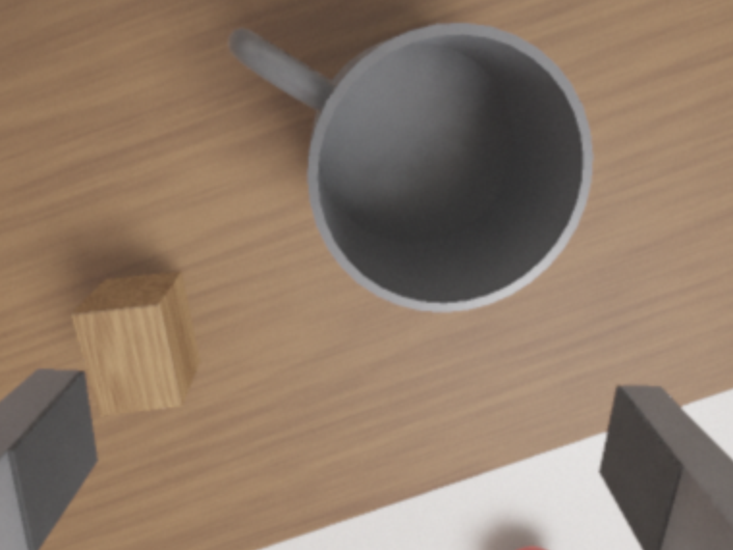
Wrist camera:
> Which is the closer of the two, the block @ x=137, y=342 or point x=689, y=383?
It's the block @ x=137, y=342.
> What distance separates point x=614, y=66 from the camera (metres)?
Estimated at 0.244 metres.
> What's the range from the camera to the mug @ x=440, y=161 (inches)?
9.8 inches from the camera.
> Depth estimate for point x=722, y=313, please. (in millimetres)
I'd estimate 290 millimetres.
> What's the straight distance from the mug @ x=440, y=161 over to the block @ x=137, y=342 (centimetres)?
Roughly 14.5 centimetres in a straight line.
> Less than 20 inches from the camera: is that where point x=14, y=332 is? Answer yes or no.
yes
